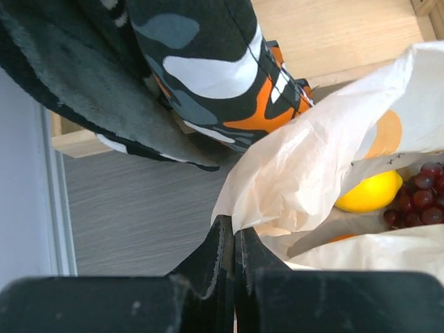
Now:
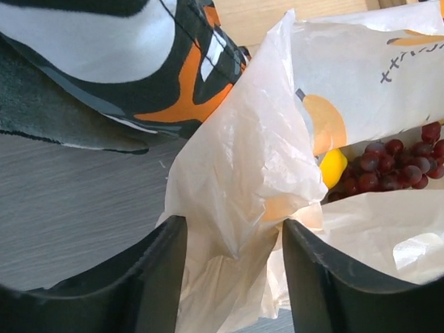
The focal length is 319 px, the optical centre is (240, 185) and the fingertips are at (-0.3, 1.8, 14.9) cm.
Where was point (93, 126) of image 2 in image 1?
[181, 142]
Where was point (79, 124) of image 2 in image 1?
[173, 140]
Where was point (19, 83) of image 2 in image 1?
[141, 108]
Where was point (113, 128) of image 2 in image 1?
[194, 146]
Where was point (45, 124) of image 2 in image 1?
[153, 138]
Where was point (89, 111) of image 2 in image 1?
[180, 131]
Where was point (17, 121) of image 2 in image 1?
[138, 134]
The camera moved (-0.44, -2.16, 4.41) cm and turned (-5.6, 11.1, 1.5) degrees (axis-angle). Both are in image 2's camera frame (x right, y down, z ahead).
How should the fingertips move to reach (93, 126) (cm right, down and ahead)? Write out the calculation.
Match in image 1: (181, 142)
Lens distortion: small, but the shift is too small to rely on once the turn is undone
Depth by eye ≈ 21.5 cm
Right of the camera = (x − centre x) × depth ÷ focal length = (93 − 240) × 21.5 ÷ 319 = -9.9 cm
Down from the camera = (y − centre y) × depth ÷ focal length = (126 − 185) × 21.5 ÷ 319 = -4.0 cm
From the fingertips = (right, down, depth) − fingertips = (-9.9, -4.0, 21.5) − (-0.3, 1.8, 14.9) = (-9.6, -5.8, 6.6) cm
If I closed now, would that point be between the fingertips? no
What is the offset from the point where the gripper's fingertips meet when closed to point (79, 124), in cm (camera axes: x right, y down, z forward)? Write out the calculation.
Match in image 1: (173, 140)
Lens distortion: small, but the shift is too small to rely on once the turn is undone
Depth by eye ≈ 19.7 cm
Right of the camera ≈ -10.1 cm
Down from the camera ≈ -3.8 cm
From the fingertips = (right, down, depth) − fingertips = (-10.1, -3.8, 19.7) − (-0.3, 1.8, 14.9) = (-9.8, -5.6, 4.8) cm
If I closed now, would that point be between the fingertips? no
